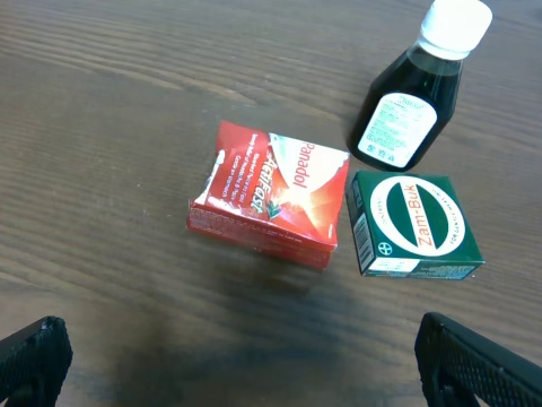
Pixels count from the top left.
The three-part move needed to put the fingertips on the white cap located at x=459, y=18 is 0.116 metres to the right, 0.076 metres up and 0.139 metres forward.
